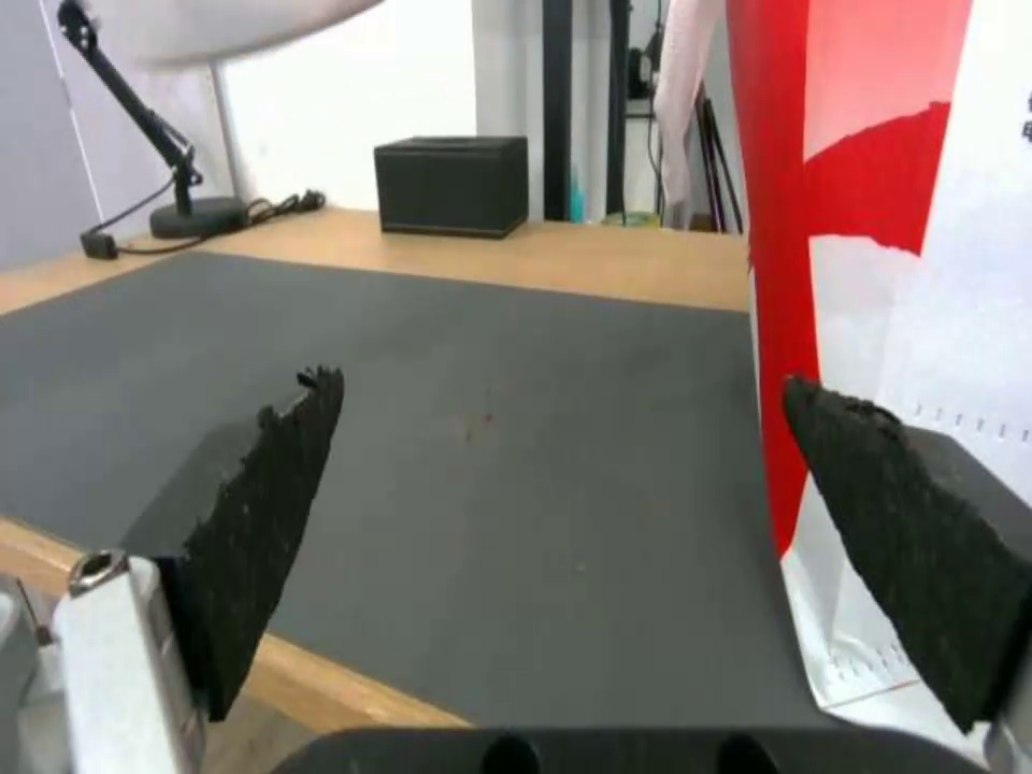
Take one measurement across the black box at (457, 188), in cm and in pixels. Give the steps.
Real size ≈ 22.8 cm
Edges: (377, 188), (528, 188)
Size in the image = 528 - 377 = 151 px
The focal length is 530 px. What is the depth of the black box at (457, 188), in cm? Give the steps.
Depth = focal length × real size / size in the image = 530 × 22.8 / 151 = 80.0 cm
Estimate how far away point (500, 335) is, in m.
0.50
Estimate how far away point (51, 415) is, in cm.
41.1
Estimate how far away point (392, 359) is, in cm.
46.9
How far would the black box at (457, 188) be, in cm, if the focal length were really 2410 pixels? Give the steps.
Depth = focal length × real size / size in the image = 2410 × 22.8 / 151 = 363.9 cm
